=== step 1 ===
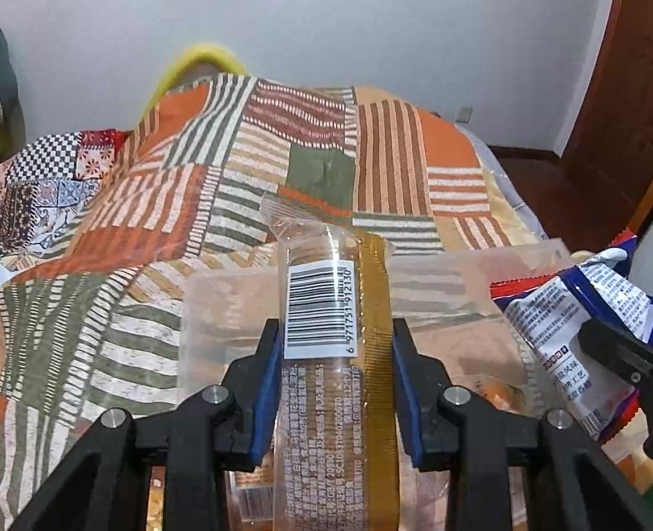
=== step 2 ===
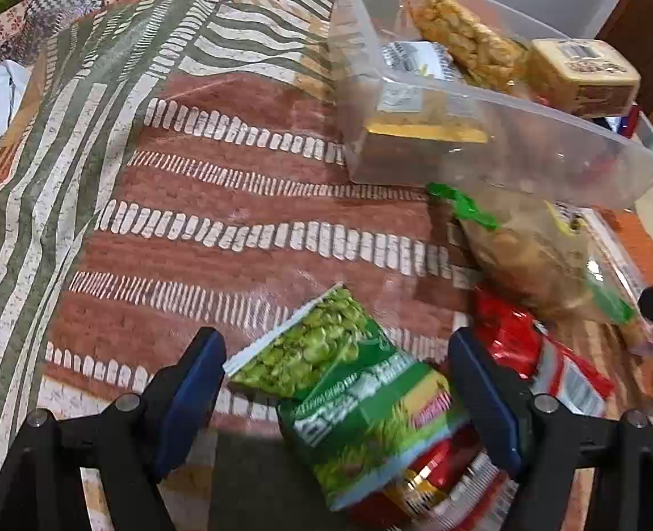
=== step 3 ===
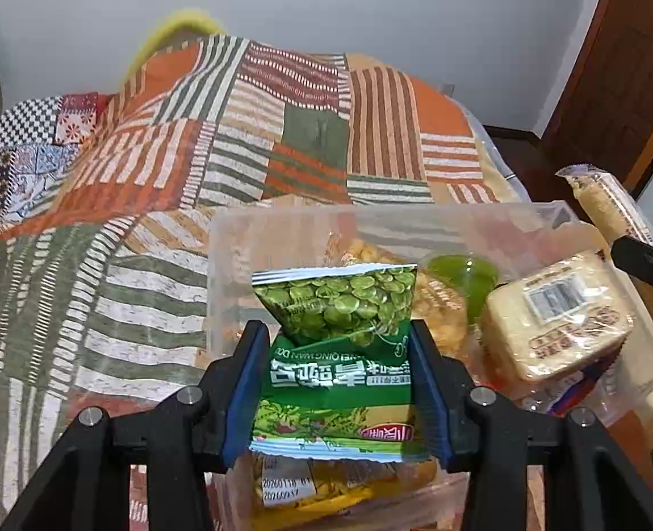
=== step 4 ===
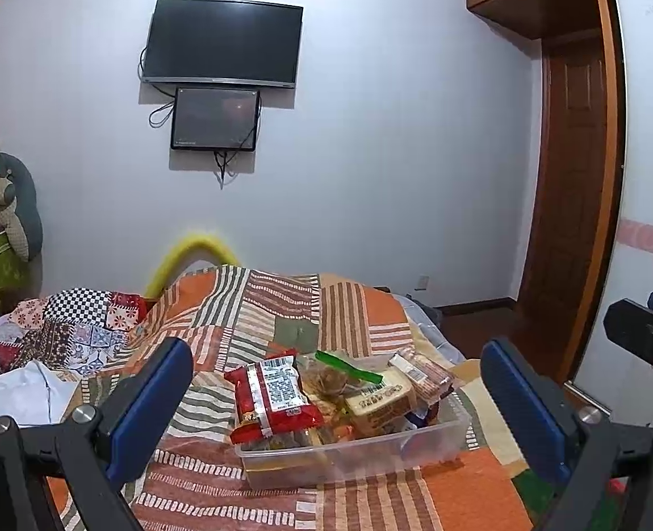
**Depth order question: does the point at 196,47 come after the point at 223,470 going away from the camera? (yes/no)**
yes

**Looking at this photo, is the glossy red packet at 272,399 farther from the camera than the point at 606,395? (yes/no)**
no

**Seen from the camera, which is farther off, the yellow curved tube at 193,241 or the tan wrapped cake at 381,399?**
That would be the yellow curved tube.

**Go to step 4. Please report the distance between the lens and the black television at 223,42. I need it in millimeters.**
Roughly 1286 millimetres from the viewpoint.

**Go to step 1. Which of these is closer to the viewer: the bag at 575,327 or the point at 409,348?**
That would be the point at 409,348.

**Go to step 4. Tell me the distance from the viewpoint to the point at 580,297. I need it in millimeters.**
Roughly 1705 millimetres.

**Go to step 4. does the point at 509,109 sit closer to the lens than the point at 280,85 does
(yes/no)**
no

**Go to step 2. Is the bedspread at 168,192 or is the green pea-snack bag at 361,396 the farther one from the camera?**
That's the bedspread.

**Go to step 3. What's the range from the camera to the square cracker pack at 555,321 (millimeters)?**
138 millimetres from the camera.

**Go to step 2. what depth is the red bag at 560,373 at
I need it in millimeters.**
Depth: 107 millimetres.

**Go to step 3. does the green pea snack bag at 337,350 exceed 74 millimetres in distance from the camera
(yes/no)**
yes

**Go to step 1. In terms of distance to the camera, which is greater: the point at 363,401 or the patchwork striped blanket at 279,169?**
It would be the patchwork striped blanket at 279,169.

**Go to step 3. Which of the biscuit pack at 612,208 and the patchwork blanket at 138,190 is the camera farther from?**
The patchwork blanket is the more distant one.

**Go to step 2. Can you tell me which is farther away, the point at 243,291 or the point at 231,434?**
The point at 243,291, by depth.

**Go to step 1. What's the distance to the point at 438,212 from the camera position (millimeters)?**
About 510 millimetres.

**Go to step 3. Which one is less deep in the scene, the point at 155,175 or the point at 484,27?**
The point at 155,175 is closer.

